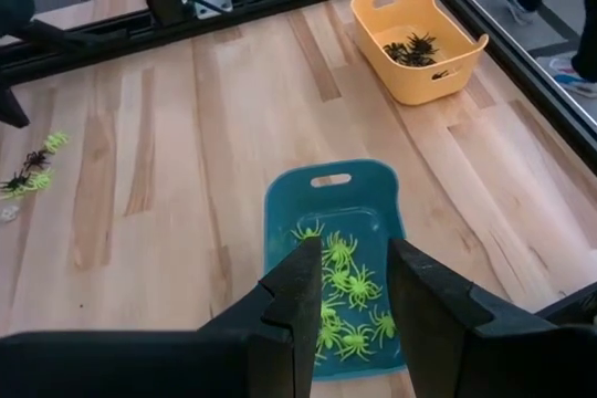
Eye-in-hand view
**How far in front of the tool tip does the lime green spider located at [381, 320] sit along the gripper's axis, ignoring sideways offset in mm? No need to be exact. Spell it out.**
one hundred twenty-four millimetres

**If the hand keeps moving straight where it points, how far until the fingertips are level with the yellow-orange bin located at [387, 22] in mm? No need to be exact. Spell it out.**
four hundred one millimetres

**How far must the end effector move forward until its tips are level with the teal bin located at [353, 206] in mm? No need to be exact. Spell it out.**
two hundred one millimetres

